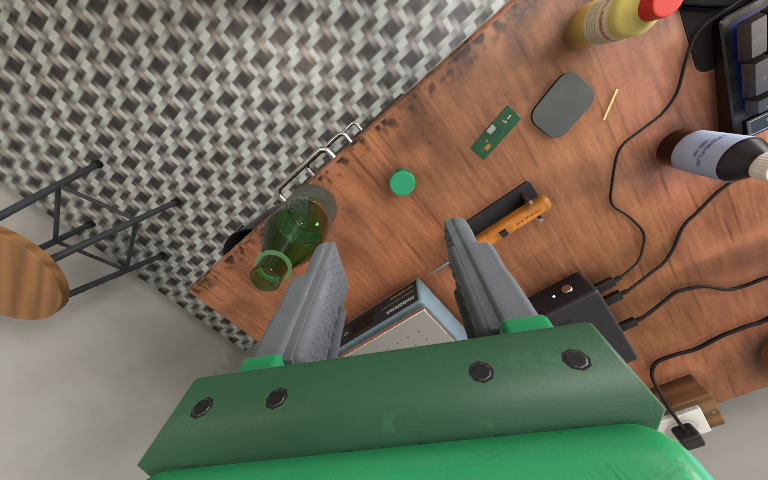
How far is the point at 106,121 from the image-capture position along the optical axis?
3.439 ft

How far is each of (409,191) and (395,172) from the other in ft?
0.095

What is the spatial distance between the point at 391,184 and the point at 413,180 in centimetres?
2.7

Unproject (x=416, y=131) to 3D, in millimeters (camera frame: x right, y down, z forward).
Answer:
(39, -129, 339)

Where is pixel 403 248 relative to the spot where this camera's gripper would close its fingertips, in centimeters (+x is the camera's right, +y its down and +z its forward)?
(2.3, 0.5, 25.9)

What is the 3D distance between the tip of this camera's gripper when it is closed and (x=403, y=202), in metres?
0.235

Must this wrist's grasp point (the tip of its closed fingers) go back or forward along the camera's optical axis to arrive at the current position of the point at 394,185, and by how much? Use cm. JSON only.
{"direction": "forward", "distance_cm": 19.9}

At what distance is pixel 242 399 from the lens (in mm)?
63

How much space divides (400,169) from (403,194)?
0.031 meters

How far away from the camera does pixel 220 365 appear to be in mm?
1440

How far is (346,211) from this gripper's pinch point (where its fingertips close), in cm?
24.5

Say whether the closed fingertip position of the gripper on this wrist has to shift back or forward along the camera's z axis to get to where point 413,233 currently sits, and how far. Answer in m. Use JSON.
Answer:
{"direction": "forward", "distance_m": 0.248}

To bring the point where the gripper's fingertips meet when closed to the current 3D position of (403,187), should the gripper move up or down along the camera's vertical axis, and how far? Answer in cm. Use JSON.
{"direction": "up", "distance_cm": 7.2}

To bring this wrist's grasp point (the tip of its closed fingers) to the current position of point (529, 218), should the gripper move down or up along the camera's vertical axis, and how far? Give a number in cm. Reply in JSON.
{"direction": "up", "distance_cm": 3.4}

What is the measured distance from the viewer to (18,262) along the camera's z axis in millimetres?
770

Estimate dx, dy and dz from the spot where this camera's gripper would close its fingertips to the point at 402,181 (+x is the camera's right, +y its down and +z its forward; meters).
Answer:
(0.018, -0.079, 0.196)

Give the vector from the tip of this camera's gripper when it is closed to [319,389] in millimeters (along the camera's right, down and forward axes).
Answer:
(-19, 25, -92)

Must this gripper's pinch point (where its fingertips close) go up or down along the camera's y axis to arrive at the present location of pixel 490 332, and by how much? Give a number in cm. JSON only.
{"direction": "down", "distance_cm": 1.8}

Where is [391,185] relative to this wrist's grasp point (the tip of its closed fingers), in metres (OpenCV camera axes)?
(0.004, -0.074, 0.199)

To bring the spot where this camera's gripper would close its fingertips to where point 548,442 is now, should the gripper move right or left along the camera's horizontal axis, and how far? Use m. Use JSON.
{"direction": "right", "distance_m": 0.020}
